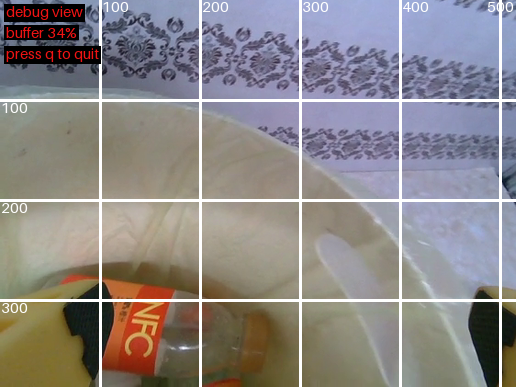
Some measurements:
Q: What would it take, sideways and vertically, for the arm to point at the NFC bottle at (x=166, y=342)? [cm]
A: 8.3 cm to the left, then 13.8 cm down.
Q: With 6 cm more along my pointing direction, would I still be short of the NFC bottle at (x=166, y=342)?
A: Yes.
